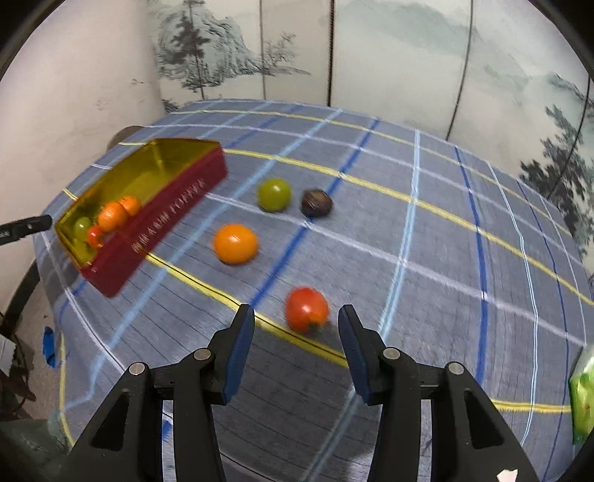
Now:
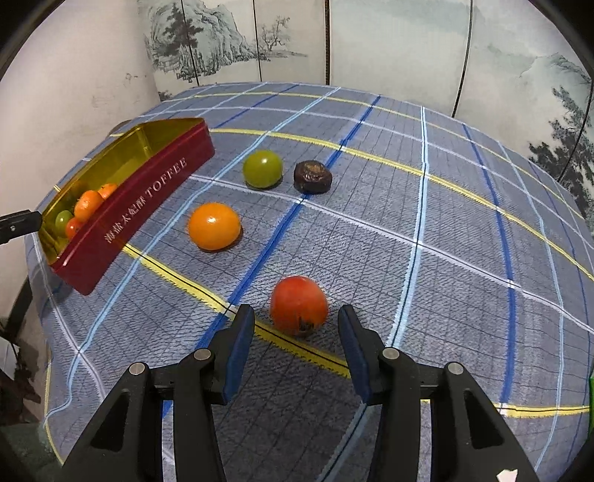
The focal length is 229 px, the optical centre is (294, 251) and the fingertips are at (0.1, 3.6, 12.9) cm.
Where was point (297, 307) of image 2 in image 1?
[306, 310]
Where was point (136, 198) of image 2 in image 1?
[160, 213]
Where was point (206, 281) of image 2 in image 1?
[229, 289]
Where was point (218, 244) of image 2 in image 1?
[239, 259]
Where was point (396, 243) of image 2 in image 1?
[384, 262]
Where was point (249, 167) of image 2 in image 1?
[262, 193]
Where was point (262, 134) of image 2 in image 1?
[270, 158]
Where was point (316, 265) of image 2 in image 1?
[318, 278]
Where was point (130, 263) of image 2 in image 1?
[156, 271]
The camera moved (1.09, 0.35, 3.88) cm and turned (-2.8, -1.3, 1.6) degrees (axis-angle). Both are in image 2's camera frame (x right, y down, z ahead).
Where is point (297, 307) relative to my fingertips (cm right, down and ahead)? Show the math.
Match in image 1: (306, 310)
Lens distortion: small
With the camera's turn undone = (306, 310) rotated by (2.8, 1.3, -1.6) degrees = (313, 298)
Disparity in x = 313 - 297 = 16 px
Pixels from centre = 313 - 294 = 19 px
Depth = (focal length × move right - pixels from centre × move ahead) / disparity = (229 × 1.09 - 19 × 3.88) / 16 = (249.61 - 73.72) / 16 = 175.89 / 16 = 11.0 cm
Right of the camera = (x - centre x) × depth / focal length = (297 - 294) × 11.0 / 229 = 0.1 cm
Down from the camera = (y - centre y) × depth / focal length = (307 - 251) × 11.0 / 229 = 2.7 cm
Offset = (right, down, depth) - fingertips = (0.1, 2.7, 11.0) - (0.1, 3.6, 12.9) = (0.0, -0.9, -1.9) cm
If I closed now, would that point be between the fingertips? maybe
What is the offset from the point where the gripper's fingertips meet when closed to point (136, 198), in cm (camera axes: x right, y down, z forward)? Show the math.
Match in image 1: (160, 213)
Lens distortion: too large to triangulate
Estimated depth ≈ 17.5 cm
Right of the camera ≈ -15.1 cm
Down from the camera ≈ -5.0 cm
Offset = (right, down, depth) - fingertips = (-15.1, -5.0, 17.5) - (0.1, 3.6, 12.9) = (-15.2, -8.6, 4.6) cm
If I closed now, would that point be between the fingertips? no
